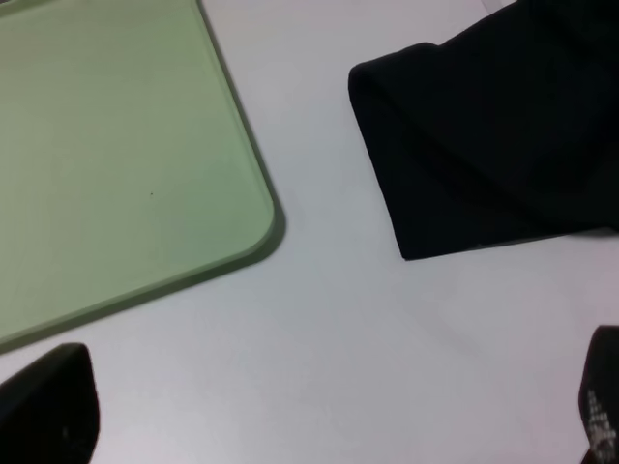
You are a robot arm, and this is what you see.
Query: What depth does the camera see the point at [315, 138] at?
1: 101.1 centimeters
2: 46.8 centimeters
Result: 2
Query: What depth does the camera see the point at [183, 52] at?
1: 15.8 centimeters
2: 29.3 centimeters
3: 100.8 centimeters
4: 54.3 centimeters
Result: 4
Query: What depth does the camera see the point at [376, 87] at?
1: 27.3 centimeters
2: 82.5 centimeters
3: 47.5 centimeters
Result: 3
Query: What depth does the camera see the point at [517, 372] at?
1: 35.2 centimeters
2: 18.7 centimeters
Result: 1
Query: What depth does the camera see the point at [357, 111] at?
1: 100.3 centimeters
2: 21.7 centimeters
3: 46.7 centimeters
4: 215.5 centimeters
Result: 3
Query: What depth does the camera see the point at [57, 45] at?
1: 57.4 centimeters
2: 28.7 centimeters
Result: 1
